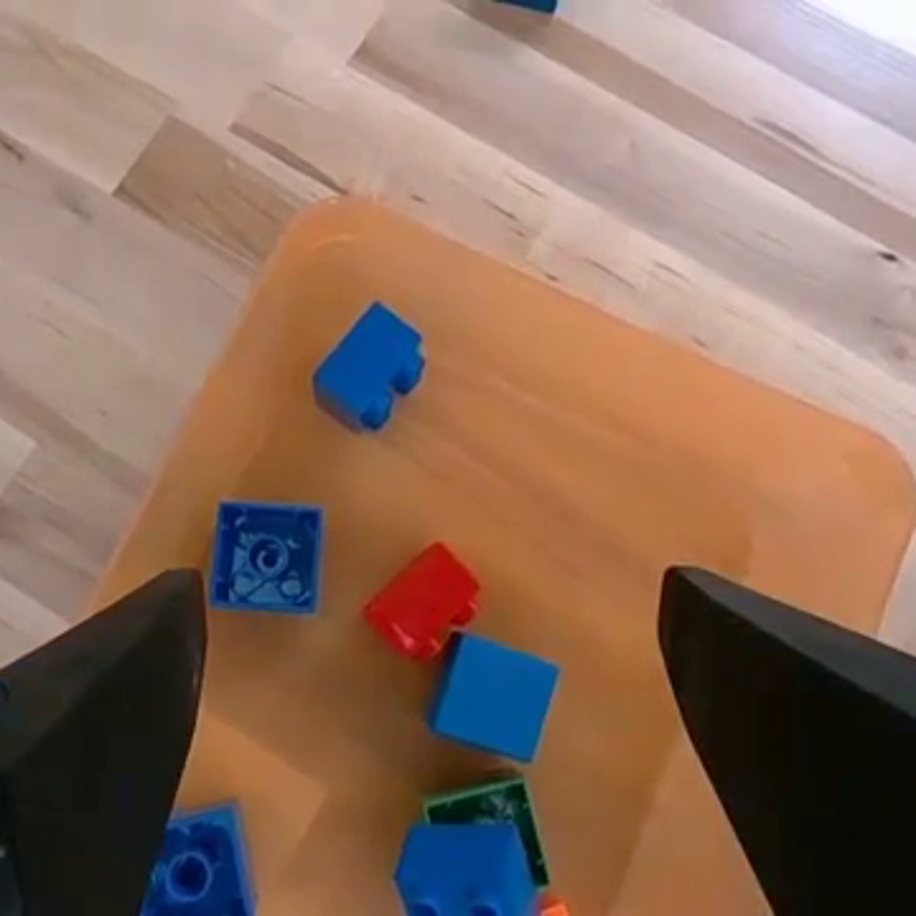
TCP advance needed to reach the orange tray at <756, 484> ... 0.171 meters.
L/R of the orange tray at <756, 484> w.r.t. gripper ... Right.
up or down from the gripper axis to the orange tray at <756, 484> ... Down.
